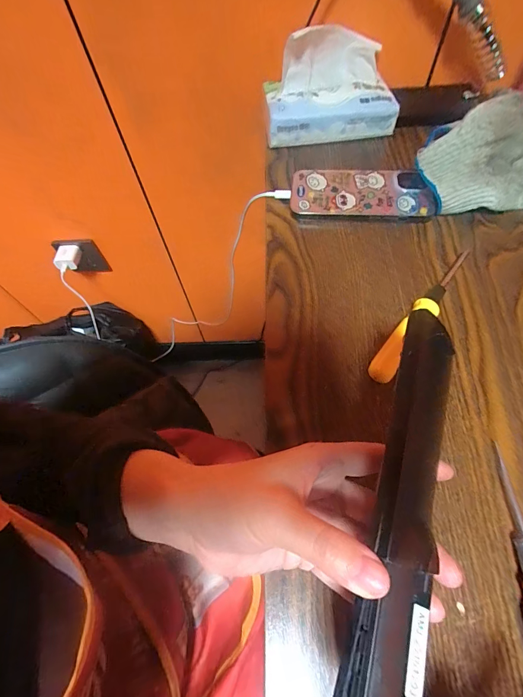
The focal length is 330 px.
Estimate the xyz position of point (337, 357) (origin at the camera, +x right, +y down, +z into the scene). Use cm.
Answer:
(6.2, 0.7, 26.9)

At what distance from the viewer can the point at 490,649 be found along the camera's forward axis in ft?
0.594

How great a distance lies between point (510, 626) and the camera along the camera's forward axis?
0.185m

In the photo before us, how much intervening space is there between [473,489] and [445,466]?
0.059 m

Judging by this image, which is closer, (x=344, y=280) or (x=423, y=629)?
(x=423, y=629)

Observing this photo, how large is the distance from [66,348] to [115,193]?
0.356 meters

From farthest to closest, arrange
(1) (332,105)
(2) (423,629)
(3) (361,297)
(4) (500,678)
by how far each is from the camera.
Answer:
(1) (332,105) > (3) (361,297) > (4) (500,678) > (2) (423,629)

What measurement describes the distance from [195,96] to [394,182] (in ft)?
1.041

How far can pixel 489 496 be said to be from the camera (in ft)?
0.705

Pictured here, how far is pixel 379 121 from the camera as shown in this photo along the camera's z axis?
14.75 inches

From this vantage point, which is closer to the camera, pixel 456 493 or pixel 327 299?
pixel 456 493

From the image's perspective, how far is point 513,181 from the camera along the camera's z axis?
0.305 metres

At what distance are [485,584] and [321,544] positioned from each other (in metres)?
0.137

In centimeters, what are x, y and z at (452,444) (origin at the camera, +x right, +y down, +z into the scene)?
(13.4, 6.7, 23.2)

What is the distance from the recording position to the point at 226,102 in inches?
19.72

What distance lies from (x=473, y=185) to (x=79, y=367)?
546mm

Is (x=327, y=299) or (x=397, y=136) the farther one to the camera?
(x=397, y=136)

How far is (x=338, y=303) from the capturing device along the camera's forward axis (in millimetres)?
295

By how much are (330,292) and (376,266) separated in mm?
53

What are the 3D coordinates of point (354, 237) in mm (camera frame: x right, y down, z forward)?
(92, -110, 326)

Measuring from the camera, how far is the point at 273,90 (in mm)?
370

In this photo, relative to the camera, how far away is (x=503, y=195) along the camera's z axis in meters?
0.305

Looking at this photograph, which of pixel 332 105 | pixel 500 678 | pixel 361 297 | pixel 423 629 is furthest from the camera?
pixel 332 105
